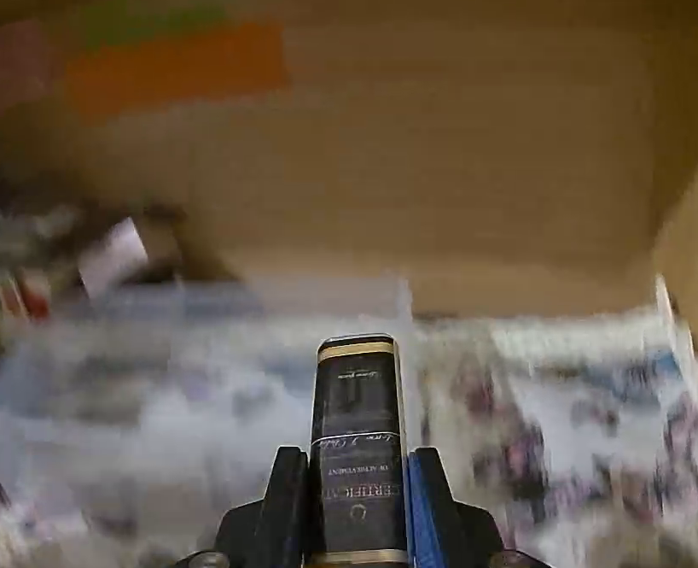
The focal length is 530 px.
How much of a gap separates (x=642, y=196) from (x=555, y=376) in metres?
0.187

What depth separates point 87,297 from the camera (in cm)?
37.2

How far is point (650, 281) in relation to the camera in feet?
1.360

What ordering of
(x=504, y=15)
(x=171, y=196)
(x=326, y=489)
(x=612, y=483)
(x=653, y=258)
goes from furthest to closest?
1. (x=171, y=196)
2. (x=653, y=258)
3. (x=504, y=15)
4. (x=612, y=483)
5. (x=326, y=489)

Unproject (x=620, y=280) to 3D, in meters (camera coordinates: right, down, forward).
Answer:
(0.249, -0.008, 0.440)

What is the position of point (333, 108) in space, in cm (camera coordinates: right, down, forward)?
(-1.3, -14.6, 42.0)

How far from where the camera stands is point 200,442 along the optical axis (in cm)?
32.0

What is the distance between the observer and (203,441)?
1.056ft

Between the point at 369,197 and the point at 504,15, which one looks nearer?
the point at 504,15

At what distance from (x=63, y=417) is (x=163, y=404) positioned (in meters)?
0.081

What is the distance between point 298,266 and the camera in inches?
18.93

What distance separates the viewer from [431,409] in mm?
333

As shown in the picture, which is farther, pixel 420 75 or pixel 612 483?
pixel 420 75

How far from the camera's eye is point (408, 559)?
0.309 ft

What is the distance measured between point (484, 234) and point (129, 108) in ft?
1.109

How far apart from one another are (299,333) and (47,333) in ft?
0.730

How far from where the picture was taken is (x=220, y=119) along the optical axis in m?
0.434

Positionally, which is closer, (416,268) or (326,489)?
(326,489)

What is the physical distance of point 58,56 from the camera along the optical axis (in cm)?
41.9

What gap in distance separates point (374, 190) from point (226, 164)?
0.431ft

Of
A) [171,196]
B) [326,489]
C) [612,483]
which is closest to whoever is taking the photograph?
[326,489]

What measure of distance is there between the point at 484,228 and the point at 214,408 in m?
0.265

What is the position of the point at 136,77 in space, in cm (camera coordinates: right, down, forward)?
(-19.0, -19.0, 42.4)
